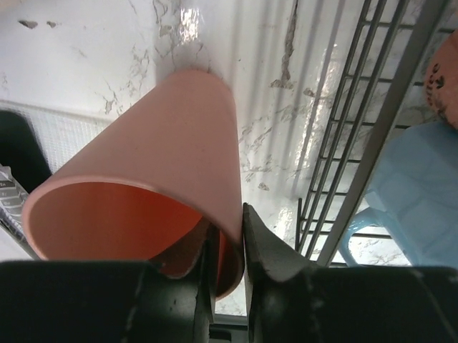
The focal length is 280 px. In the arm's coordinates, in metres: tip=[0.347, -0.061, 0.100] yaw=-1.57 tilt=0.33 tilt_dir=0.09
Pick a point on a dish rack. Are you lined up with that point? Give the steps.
Dish rack: pixel (428, 32)
Where the gripper would land: (229, 207)
Offset right in the image: about 0.058 m
Offset up in the image: about 0.087 m
Image right, in the arm's axes = (cos(yaw), sin(yaw)) = (cos(-1.57), sin(-1.57)) = (0.001, -1.000)
Image up, in the arm's axes = (-sin(yaw), cos(yaw)) = (1.000, 0.001)
Move = offset right * image right + offset up * image up = 0.058 * (0.001, -1.000) + 0.087 * (1.000, 0.001) = (0.087, -0.058) m
New position = tip + move = (0.347, -0.061) + (0.087, -0.058) = (0.434, -0.119) m
Length of the move = sqrt(0.087^2 + (-0.058)^2) = 0.105 m
Lined up (within 0.02 m)? 0.105 >= 0.02, so no
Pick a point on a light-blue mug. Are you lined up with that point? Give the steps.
Light-blue mug: pixel (411, 196)
Where the gripper would land: (229, 207)
Offset right in the image: about 0.104 m
Offset up in the image: about -0.003 m
Image right, in the arm's axes = (cos(yaw), sin(yaw)) = (cos(-1.57), sin(-1.57)) = (0.001, -1.000)
Image up, in the arm's axes = (-sin(yaw), cos(yaw)) = (1.000, 0.001)
Move = offset right * image right + offset up * image up = 0.104 * (0.001, -1.000) + (-0.003) * (1.000, 0.001) = (-0.003, -0.104) m
New position = tip + move = (0.347, -0.061) + (-0.003, -0.104) = (0.344, -0.165) m
Length of the move = sqrt((-0.003)^2 + (-0.104)^2) = 0.104 m
Lined up (within 0.02 m)? 0.104 >= 0.02, so no
